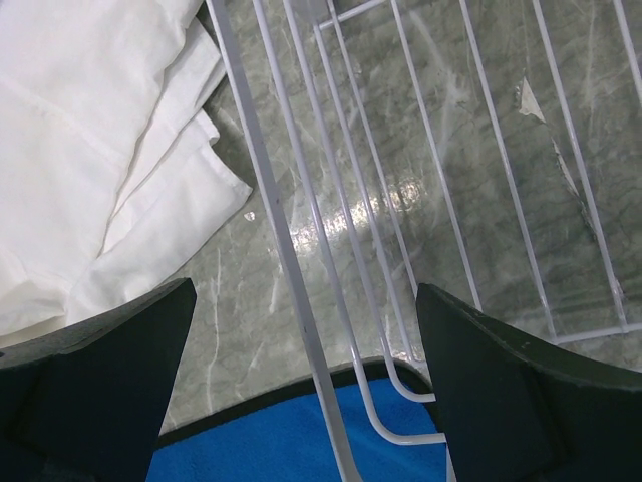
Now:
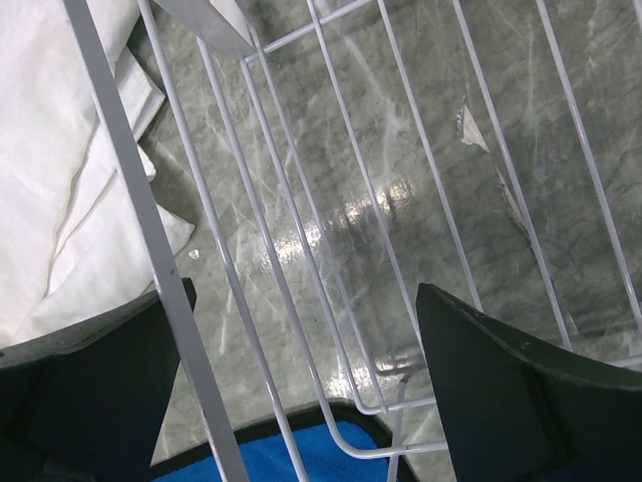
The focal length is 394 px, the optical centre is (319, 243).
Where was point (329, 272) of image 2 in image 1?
[383, 235]
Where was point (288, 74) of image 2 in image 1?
[352, 46]
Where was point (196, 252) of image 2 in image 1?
[251, 214]
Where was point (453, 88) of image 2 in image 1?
[514, 62]
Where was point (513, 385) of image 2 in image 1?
on the gripper
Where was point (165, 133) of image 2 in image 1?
[227, 99]
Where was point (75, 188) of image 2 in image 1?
[139, 149]
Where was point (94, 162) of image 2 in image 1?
[160, 124]
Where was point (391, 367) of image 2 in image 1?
hidden
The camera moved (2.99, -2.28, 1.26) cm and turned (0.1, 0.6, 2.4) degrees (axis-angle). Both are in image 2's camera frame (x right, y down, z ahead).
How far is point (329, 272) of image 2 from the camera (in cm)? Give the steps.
Match in image 1: (383, 235)
Lens distortion: small
Corrected for the turn = (383, 235) rotated by (-0.1, -0.6, -2.4) degrees = (378, 233)
Parallax in x = 378 - 329 = 49 px
Pixels from centre = 378 - 319 = 59 px
Depth = (focal length * move right - pixels from centre * move ahead) / parallax = (394 * 2.99 - 59 * 1.26) / 49 = (1178.06 - 74.34) / 49 = 1103.72 / 49 = 22.5 cm
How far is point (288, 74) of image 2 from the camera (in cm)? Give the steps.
Match in image 1: (352, 46)
Lens distortion: small
Corrected for the turn = (352, 46) rotated by (-0.1, -0.6, -2.4) degrees = (340, 46)
Parallax in x = 340 - 288 = 52 px
Pixels from centre = 340 - 319 = 21 px
Depth = (focal length * move right - pixels from centre * move ahead) / parallax = (394 * 2.99 - 21 * 1.26) / 52 = (1178.06 - 26.46) / 52 = 1151.6 / 52 = 22.1 cm
